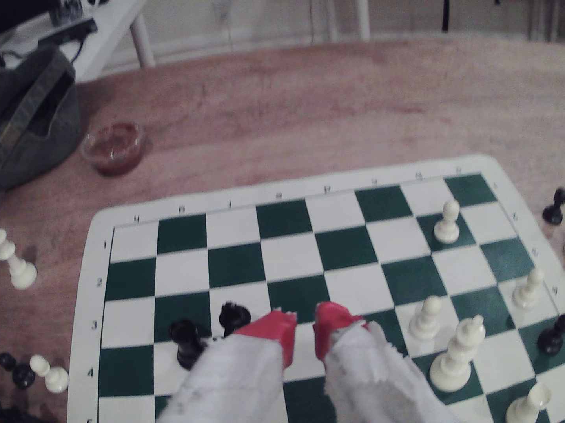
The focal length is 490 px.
(1) Depth estimate for the spot at pixel 411,302, please. [cm]
Solution: 27.5 cm.
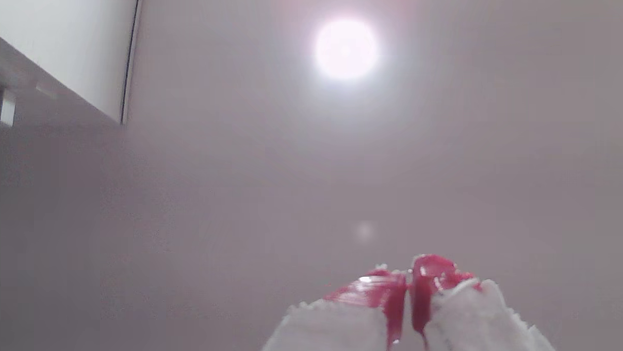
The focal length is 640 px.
(2) Depth estimate for the spot at pixel 130,153, please. [cm]
Solution: 111.1 cm.
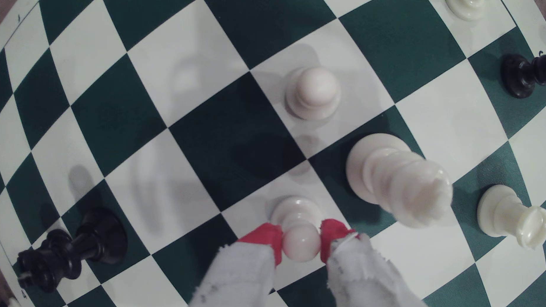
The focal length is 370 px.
(3) Depth estimate for the spot at pixel 126,140, please. [cm]
Solution: 12.9 cm.
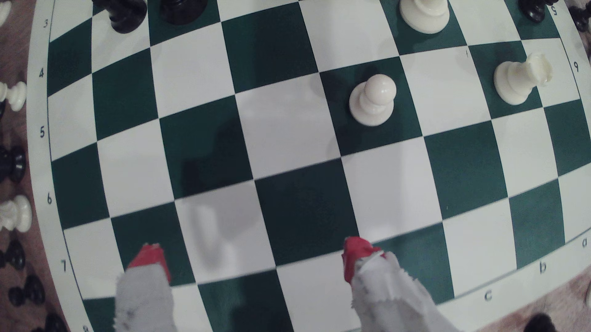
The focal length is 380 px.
(4) Depth estimate for the spot at pixel 160,62, please. [cm]
Solution: 15.4 cm.
